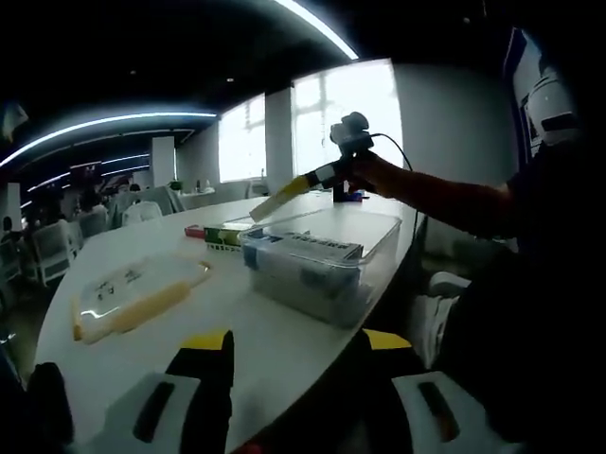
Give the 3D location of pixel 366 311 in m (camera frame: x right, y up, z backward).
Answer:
(0.071, -0.079, -0.201)

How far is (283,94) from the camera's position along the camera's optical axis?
2.704 meters

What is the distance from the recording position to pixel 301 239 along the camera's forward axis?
251mm

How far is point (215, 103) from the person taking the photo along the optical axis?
11.216 feet

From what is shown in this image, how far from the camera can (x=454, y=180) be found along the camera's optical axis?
5.558 feet

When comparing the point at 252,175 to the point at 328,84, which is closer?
the point at 328,84

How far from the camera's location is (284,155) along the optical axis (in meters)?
3.056

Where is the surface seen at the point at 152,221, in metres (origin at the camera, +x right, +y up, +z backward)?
(-0.726, 0.086, -0.782)

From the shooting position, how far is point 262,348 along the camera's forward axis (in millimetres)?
155

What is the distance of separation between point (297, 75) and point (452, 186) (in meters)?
3.368

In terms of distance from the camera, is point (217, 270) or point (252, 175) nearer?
point (217, 270)

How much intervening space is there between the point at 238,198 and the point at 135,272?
1837mm

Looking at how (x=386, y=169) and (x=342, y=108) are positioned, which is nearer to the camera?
(x=386, y=169)

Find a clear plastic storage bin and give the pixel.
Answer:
(327, 270)

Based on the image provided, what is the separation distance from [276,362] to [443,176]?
8.033 ft

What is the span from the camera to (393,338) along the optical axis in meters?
0.085

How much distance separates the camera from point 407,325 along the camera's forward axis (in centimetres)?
28.1

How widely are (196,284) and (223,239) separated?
13.3 centimetres
